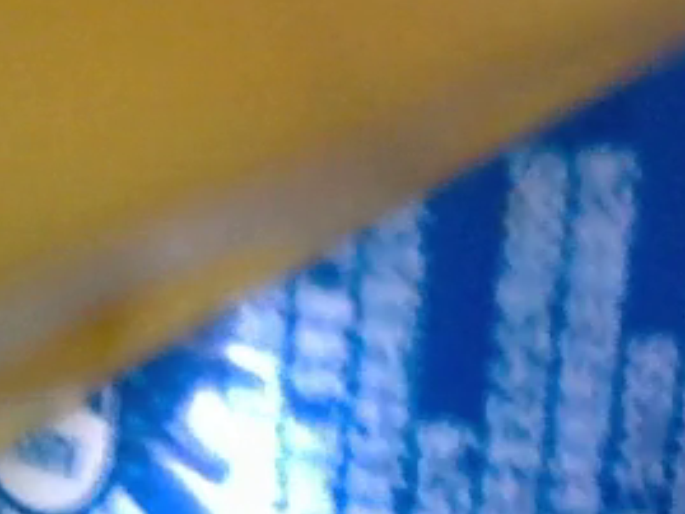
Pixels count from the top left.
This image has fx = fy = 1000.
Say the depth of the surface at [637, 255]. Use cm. About 5.6 centimeters from the camera.
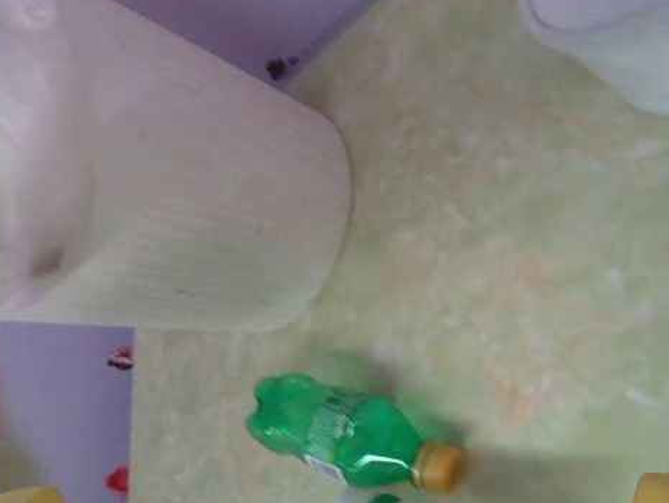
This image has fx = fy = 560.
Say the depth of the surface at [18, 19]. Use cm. About 29.1 centimeters from the camera.
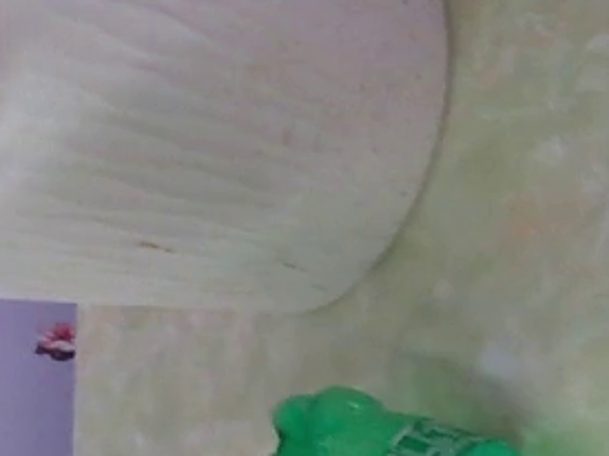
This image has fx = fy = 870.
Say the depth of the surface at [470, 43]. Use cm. About 40.8 centimeters from the camera.
